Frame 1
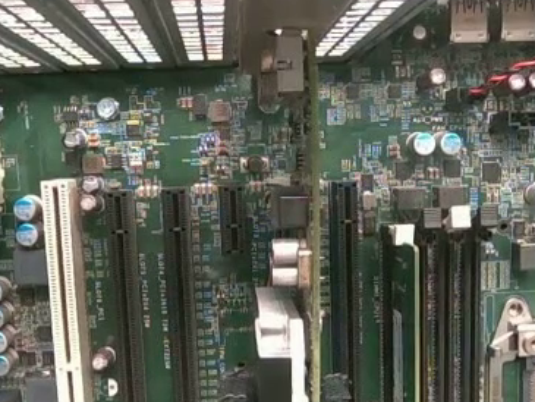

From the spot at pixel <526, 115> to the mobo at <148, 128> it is 5.4 inches.
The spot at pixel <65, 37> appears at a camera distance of 6.0 inches.
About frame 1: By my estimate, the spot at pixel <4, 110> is 8.1 inches from the camera.
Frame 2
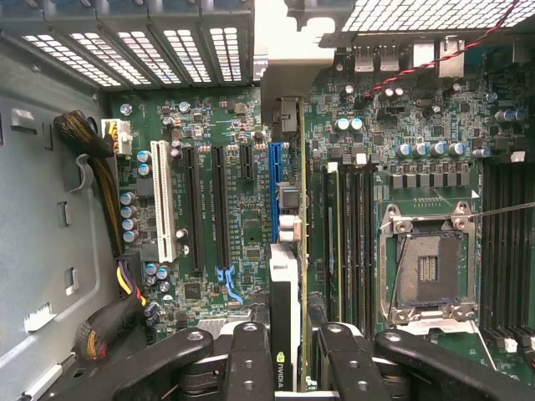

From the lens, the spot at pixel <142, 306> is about 7.8 inches away.
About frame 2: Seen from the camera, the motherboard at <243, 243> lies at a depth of 9.8 inches.
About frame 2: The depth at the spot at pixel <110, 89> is 9.0 inches.
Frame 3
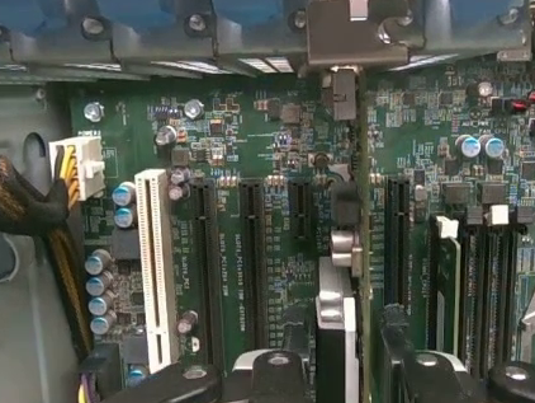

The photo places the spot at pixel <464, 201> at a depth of 8.1 inches.
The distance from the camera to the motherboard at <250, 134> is 8.4 inches.
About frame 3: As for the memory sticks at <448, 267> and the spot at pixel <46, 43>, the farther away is the memory sticks at <448, 267>.
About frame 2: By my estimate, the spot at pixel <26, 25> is 5.2 inches from the camera.
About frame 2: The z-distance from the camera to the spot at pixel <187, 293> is 9.9 inches.
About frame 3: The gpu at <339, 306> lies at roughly 6.1 inches from the camera.
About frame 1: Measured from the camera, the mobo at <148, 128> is 8.3 inches away.
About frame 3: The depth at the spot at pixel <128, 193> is 8.5 inches.
